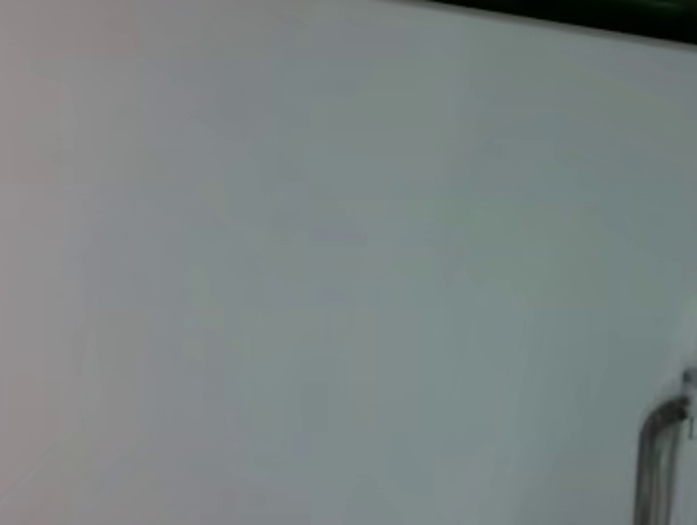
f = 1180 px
Taking the surface at x=226, y=20 as the reference, the surface at x=521, y=0 is farther away by twenty-three inches.
Measured in 3D, the distance from the surface at x=226, y=20 to the surface at x=515, y=457 is three inches.
Along the camera's viewing axis, the surface at x=688, y=395 is seven inches out.
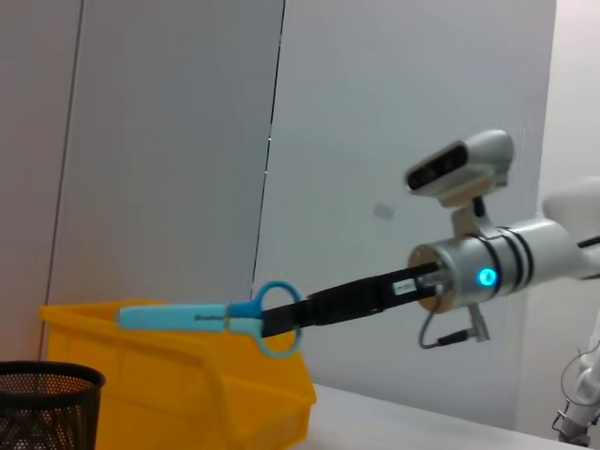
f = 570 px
Taking the holder near x=37, y=406 as the reference, the surface at x=573, y=129 is farther away by seventy-five inches.
Measured in 3D, the distance from the surface at x=573, y=129 to the holder near x=37, y=406 is ninety inches.
Along the camera's viewing axis, the surface at x=289, y=116 is thirty-six inches out.
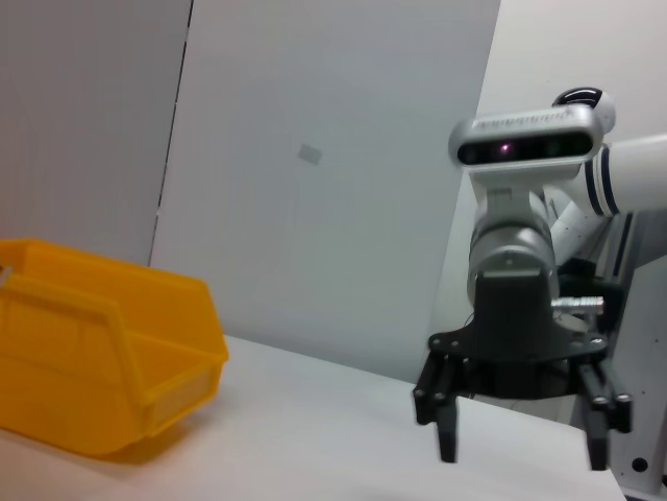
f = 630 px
Taking the surface at x=504, y=448 as the reference, the surface at x=340, y=315 is farther away by nine inches.
Measured in 3D, the distance from the surface at x=357, y=47 to the yellow trash can near x=94, y=365 is twenty-two inches.
Along the camera's viewing axis, the yellow trash can near x=94, y=365 is seventeen inches out.
